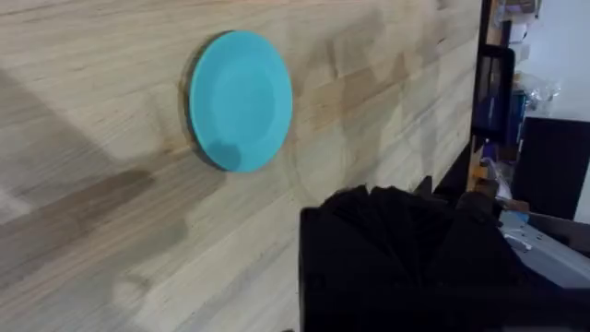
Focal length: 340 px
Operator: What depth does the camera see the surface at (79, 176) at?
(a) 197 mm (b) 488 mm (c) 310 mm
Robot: a
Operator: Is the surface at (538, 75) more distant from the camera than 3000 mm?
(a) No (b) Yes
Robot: a
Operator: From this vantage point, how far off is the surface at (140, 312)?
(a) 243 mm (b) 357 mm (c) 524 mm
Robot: a
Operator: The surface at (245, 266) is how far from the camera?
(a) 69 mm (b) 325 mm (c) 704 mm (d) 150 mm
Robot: b
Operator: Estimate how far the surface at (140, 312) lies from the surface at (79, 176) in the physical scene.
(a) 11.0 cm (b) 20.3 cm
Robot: a
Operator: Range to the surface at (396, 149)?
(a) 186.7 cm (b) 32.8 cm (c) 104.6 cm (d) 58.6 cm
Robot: d
